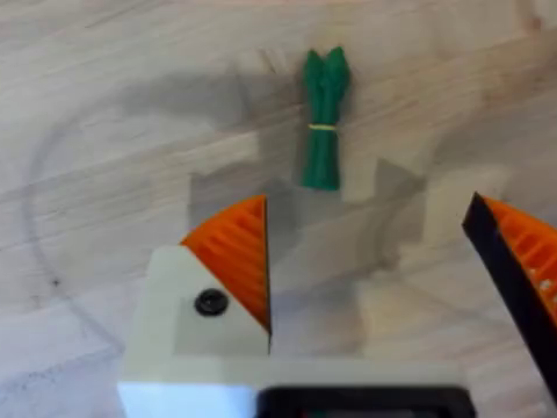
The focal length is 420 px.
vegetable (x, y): <323, 119>
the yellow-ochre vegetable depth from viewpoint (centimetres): no yellow-ochre vegetable in this image
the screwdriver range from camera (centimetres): screwdriver not visible
